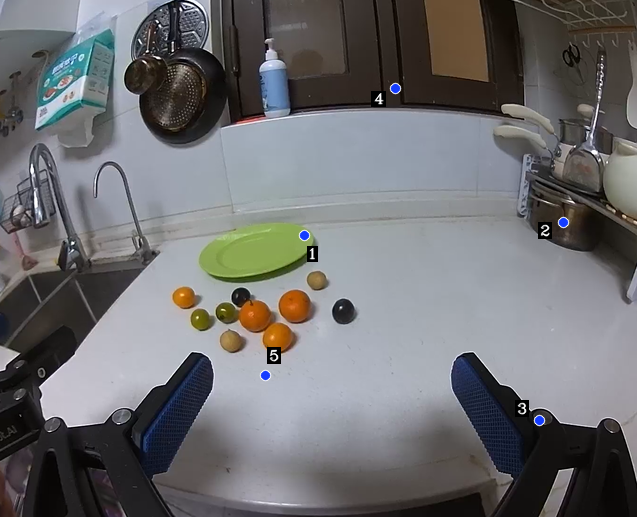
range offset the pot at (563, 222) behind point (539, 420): 384 mm
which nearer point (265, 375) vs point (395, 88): point (265, 375)
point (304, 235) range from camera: 556 mm
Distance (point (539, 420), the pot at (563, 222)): 600 mm
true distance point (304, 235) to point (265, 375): 319 mm
